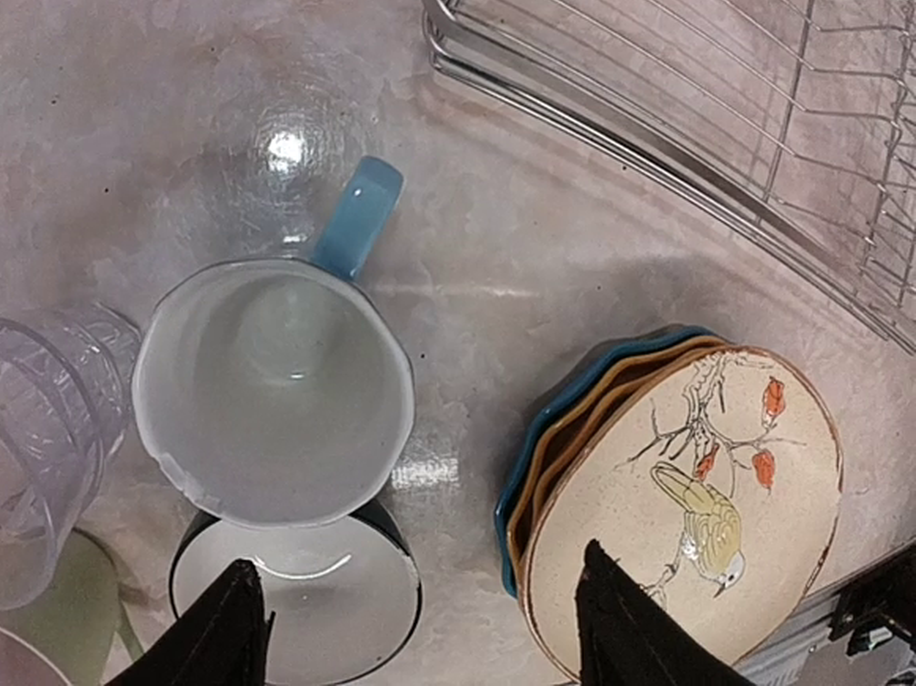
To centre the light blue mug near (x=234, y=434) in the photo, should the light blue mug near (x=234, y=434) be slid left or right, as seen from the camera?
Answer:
right
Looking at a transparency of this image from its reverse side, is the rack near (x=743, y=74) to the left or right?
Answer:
left
